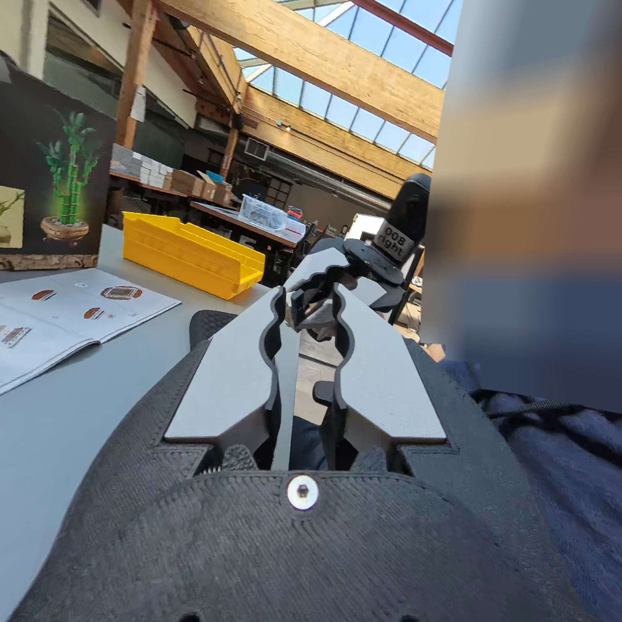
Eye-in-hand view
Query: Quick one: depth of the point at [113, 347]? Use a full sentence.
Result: From the lens, the point at [113, 347] is about 12.9 inches away.
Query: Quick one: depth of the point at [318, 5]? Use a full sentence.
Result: From the lens, the point at [318, 5] is about 191.7 inches away.
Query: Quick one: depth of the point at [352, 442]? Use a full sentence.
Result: From the lens, the point at [352, 442] is about 3.0 inches away.
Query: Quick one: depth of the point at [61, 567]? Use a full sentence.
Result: From the lens, the point at [61, 567] is about 1.8 inches away.
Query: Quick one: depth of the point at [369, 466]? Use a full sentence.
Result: From the lens, the point at [369, 466] is about 2.2 inches away.
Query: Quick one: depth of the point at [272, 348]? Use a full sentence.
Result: From the lens, the point at [272, 348] is about 4.1 inches away.
